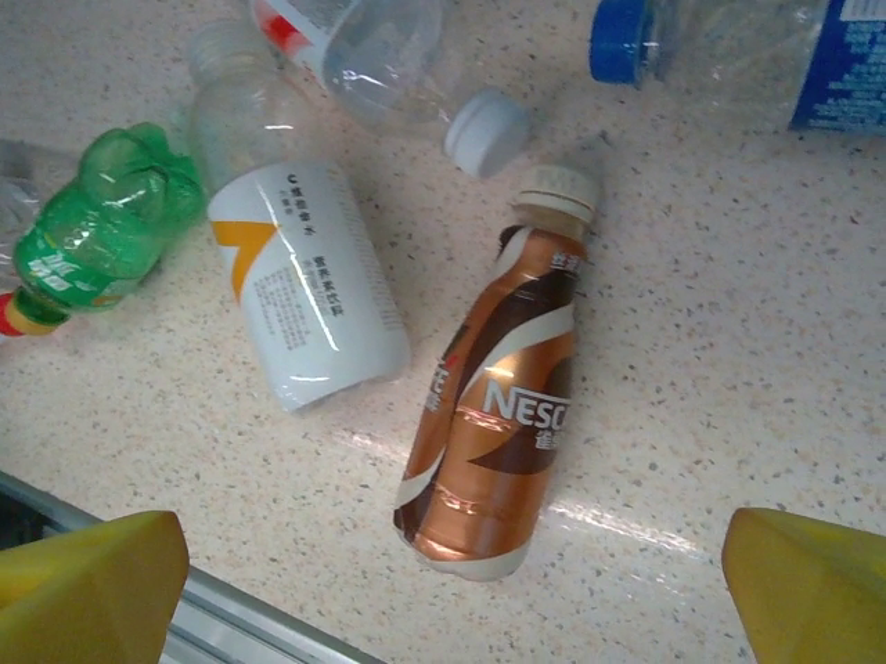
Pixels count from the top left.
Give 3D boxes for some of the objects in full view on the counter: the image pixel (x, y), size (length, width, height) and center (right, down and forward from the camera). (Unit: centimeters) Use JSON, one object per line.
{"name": "brown Nescafe bottle", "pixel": [471, 490], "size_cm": [15.6, 5.3, 6.4], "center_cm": [2.8, 1.2, 22.1]}
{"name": "clear bottle white cap", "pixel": [492, 127], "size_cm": [3.1, 2.0, 4.7], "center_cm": [2.3, -7.8, 22.5]}
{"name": "clear bottle white cap", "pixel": [569, 190], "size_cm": [3.1, 1.8, 2.8], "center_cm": [5.0, -5.8, 22.5]}
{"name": "white labeled plastic bottle", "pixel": [306, 275], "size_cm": [19.1, 5.4, 6.9], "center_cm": [-7.1, -6.3, 25.4]}

